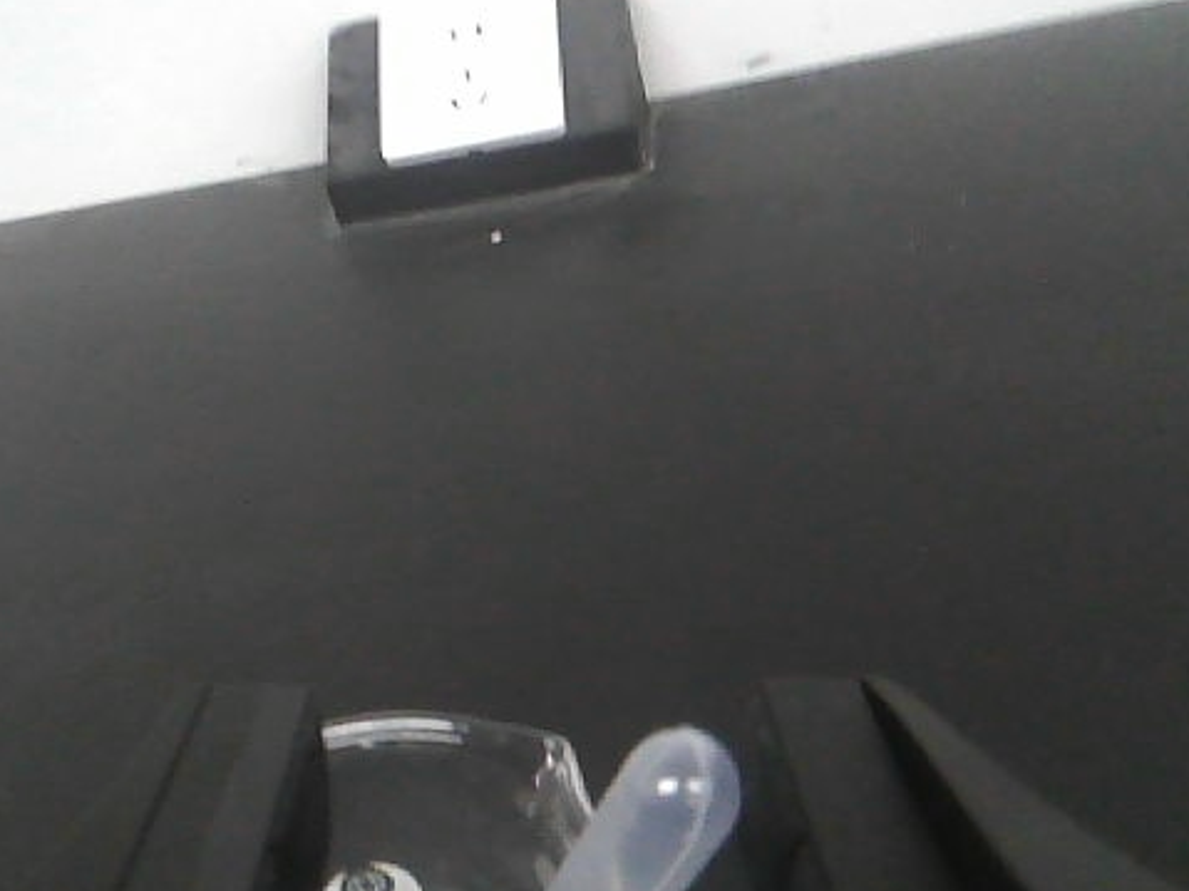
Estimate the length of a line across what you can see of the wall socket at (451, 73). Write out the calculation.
Real span ≈ 8.3 cm
Opposite edges: (381, 84), (558, 58)
Apparent span = √((558 − 381)² + (84 − 58)²) = 179 px
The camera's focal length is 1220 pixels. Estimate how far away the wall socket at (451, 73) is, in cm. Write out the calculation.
Distance from the camera = focal length × real span / apparent span = 1220 × 8.3 / 179 = 56.6 cm
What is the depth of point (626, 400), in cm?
39.8
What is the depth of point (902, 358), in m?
0.381
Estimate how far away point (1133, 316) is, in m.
0.370
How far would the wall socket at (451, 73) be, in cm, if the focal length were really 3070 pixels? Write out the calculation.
Distance from the camera = focal length × real span / apparent span = 3070 × 8.3 / 179 = 142.4 cm
